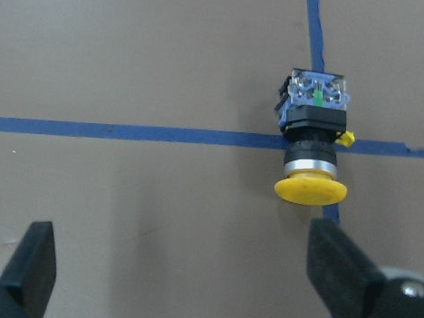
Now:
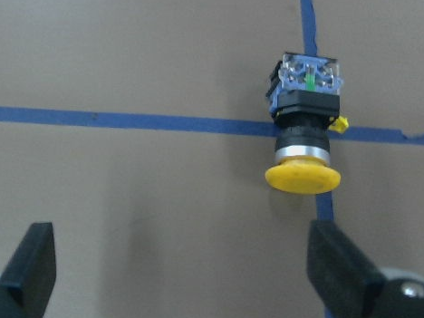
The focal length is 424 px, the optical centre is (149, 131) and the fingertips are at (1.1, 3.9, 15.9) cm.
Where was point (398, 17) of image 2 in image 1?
[403, 34]
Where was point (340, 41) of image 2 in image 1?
[347, 56]
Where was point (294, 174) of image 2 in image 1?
[302, 187]
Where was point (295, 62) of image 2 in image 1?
[304, 78]
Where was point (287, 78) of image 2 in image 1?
[296, 93]
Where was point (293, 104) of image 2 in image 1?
[301, 119]
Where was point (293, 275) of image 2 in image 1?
[299, 282]
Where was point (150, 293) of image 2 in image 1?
[161, 299]
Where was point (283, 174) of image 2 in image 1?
[292, 186]
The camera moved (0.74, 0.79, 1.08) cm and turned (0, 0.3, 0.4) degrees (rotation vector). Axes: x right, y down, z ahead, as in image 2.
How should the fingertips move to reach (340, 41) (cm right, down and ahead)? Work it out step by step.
Match in image 1: (347, 56)
Lens distortion: small
Corrected for the turn = (347, 56) rotated by (0, -0.3, -0.4) degrees = (344, 55)
Parallax in y = 55 - 41 = 14 px
Pixels from centre = 55 - 131 = -76 px
Depth = (focal length · move down - pixels from centre · move ahead) / parallax = (424 · 0.79 - (-76) · 1.08) / 14 = (334.96 - (-82.08)) / 14 = 417.04 / 14 = 29.8 cm
Right of the camera = (x - centre x) · depth / focal length = (340 - 149) · 29.8 / 424 = 13.4 cm
Down from the camera = (y - centre y) · depth / focal length = (41 - 131) · 29.8 / 424 = -6.3 cm
From the fingertips = (right, down, depth) - fingertips = (13.4, -6.3, 29.8) - (1.1, 3.9, 15.9) = (12.3, -10.2, 13.9) cm
Is that point where the fingertips would close? no
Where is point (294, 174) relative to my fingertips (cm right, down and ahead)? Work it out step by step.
Match in image 1: (302, 187)
Lens distortion: small
Corrected for the turn = (302, 187) rotated by (0, -0.3, -0.4) degrees = (300, 186)
Parallax in y = 186 - 174 = 12 px
Pixels from centre = 186 - 131 = 55 px
Depth = (focal length · move down - pixels from centre · move ahead) / parallax = (424 · 0.79 - 55 · 1.08) / 12 = (334.96 - 59.4) / 12 = 275.56 / 12 = 23.0 cm
Right of the camera = (x - centre x) · depth / focal length = (294 - 149) · 23.0 / 424 = 7.9 cm
Down from the camera = (y - centre y) · depth / focal length = (174 - 131) · 23.0 / 424 = 2.3 cm
From the fingertips = (right, down, depth) - fingertips = (7.9, 2.3, 23.0) - (1.1, 3.9, 15.9) = (6.8, -1.6, 7.1) cm
Is that point where the fingertips would close? no
